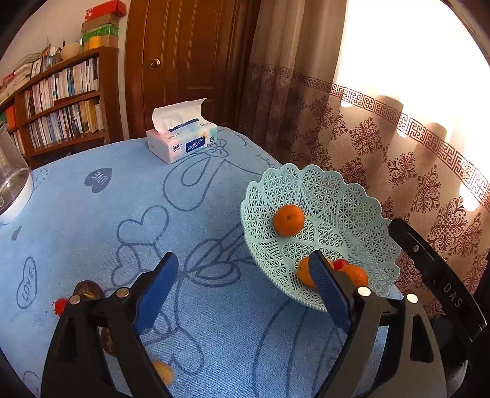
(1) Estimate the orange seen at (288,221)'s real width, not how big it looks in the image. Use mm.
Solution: Around 40 mm.
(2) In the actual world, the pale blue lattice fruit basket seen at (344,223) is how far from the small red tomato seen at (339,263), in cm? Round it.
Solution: Around 9 cm.
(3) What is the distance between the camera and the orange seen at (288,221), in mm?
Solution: Around 225 mm.
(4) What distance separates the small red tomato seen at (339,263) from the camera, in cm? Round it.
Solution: Around 19 cm.
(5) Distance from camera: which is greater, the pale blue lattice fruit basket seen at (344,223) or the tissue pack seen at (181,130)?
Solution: The tissue pack.
